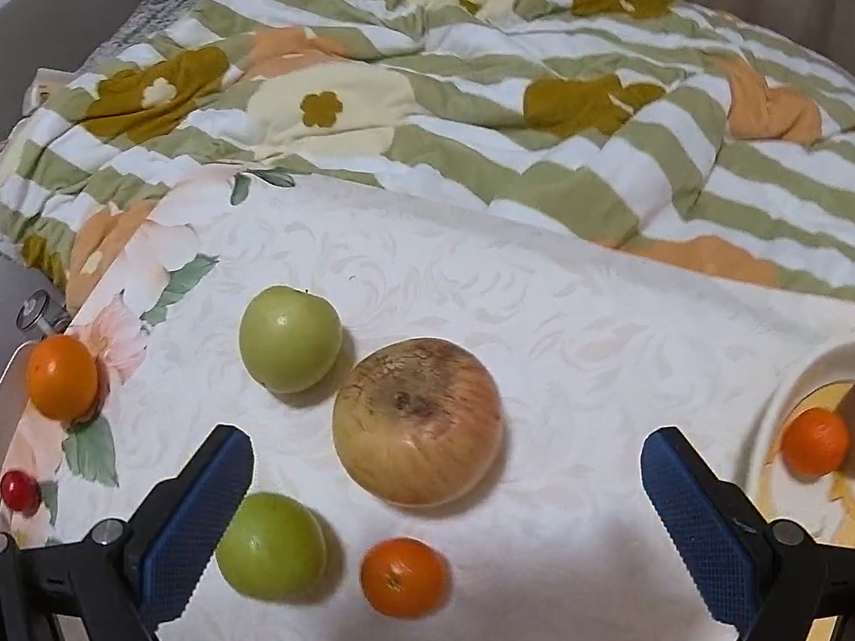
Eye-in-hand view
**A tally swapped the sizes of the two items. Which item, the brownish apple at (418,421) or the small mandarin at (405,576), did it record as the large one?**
The small mandarin

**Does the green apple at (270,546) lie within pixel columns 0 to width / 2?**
Yes

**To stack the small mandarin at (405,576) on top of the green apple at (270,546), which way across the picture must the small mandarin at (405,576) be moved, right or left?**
Left

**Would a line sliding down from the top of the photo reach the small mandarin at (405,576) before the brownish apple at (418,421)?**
No

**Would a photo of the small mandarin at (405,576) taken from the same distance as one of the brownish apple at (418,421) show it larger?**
No

